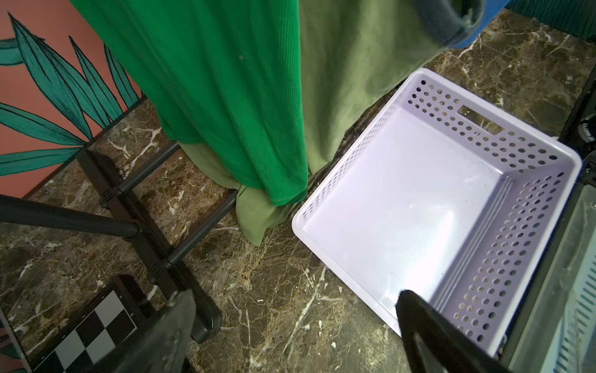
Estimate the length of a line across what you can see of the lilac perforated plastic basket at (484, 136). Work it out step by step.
Physical size ≈ 33.9 cm
Edge pixels: (377, 315), (494, 106)
Size in pixels = √((494 − 377)² + (315 − 106)²) = 240 px
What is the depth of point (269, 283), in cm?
33.5
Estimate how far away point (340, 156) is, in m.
0.400
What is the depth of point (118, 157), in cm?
42.4
